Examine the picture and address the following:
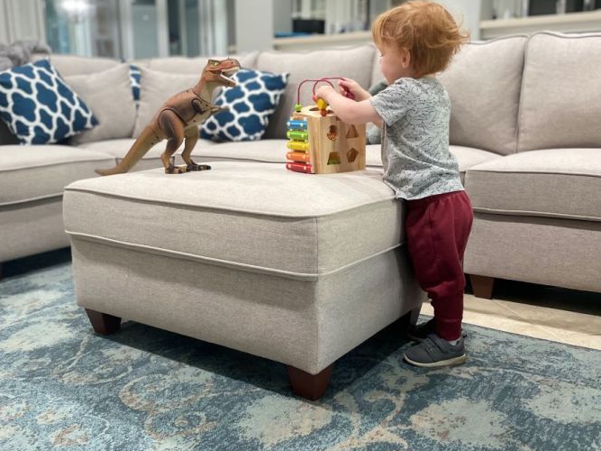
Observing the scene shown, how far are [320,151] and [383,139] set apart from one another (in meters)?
0.16

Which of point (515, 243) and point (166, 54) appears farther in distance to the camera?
point (166, 54)

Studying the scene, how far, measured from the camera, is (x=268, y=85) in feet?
9.09

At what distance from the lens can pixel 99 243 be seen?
1.63m

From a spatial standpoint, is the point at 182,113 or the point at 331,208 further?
the point at 182,113

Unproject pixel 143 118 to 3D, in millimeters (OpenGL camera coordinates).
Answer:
(-785, 534, -3062)

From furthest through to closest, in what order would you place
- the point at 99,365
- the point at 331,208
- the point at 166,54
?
the point at 166,54 > the point at 99,365 > the point at 331,208

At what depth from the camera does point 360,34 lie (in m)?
4.71

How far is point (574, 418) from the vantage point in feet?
4.24

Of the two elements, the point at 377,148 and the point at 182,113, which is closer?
the point at 182,113

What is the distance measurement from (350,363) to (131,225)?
0.65 metres

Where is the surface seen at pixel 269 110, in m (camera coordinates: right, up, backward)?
(-0.14, 0.52, -2.79)

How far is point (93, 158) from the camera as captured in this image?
2518 mm

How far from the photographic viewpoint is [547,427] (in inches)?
49.5

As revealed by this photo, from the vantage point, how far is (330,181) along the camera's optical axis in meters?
1.50

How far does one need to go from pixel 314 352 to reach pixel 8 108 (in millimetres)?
1990

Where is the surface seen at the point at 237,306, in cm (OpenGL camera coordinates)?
(-14, -18, -139)

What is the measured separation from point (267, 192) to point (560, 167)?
96cm

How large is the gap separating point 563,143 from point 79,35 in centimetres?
799

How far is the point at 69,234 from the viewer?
167cm

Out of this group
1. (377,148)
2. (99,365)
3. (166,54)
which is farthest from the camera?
(166,54)

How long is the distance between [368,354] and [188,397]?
1.60 ft

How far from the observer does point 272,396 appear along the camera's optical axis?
1366mm
